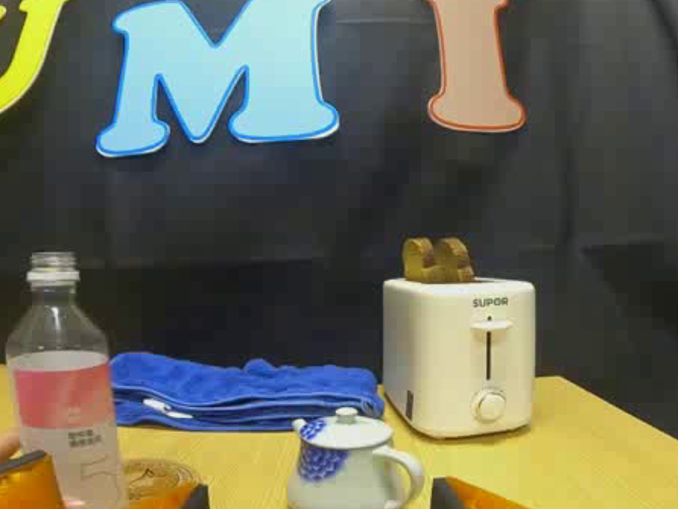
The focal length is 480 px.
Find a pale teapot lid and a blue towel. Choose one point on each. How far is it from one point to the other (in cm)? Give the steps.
Pale teapot lid: pixel (342, 430), depth ≈ 30.2 cm
Blue towel: pixel (172, 392), depth ≈ 52.0 cm
Offset across the image ≈ 18.2 cm
Depth offset = 52.0 - 30.2 = 21.8 cm
Total distance = √(offset across the image² + depth offset²) = √(18.2² + 21.8²) = 28.4 cm
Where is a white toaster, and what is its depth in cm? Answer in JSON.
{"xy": [456, 369], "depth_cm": 42.2}
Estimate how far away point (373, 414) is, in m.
0.47
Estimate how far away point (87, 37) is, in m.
0.64
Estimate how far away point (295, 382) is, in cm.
55.1
